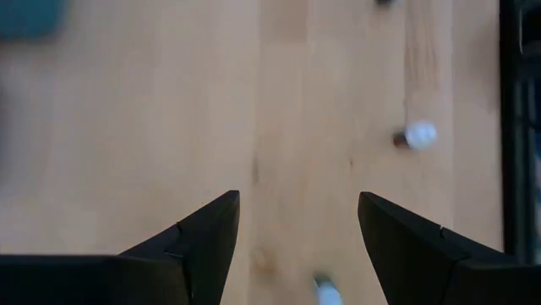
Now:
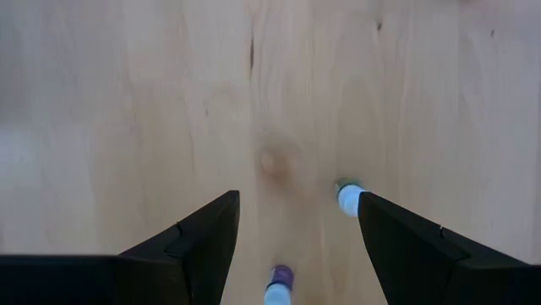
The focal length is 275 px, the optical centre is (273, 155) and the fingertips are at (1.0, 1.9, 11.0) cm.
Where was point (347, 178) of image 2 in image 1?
[322, 273]
